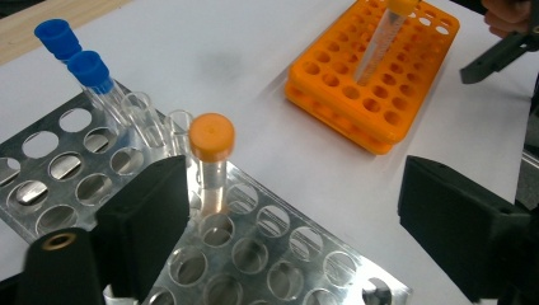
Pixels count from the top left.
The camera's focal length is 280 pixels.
(1) If the centre marker had to be moved to sit on the orange rack near (369, 111), should the marker go right or left?
Solution: Right.
(2) Is a right pan the correct fix for the orange rack near (369, 111) being off-centre?
Solution: Yes.
